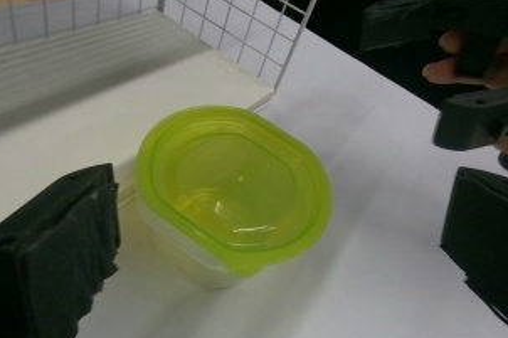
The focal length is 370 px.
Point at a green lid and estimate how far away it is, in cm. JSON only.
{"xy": [232, 182], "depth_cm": 20.0}
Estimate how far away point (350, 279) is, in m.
0.249
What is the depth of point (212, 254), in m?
0.156
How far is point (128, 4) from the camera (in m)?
0.390
